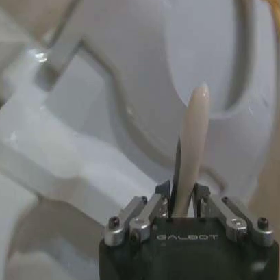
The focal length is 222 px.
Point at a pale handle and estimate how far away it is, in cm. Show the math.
Location: (192, 135)
Endpoints: (181, 149), (202, 153)
Span in pixels = √((202 - 181)² + (153 - 149)²) = 21 px
True span ≈ 1.6 cm
Depth = focal length · true span / span in pixels = 222 · 1.6 / 21 = 16.9 cm
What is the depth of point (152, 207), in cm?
14.4
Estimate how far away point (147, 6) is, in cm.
31.1
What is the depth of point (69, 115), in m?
0.307
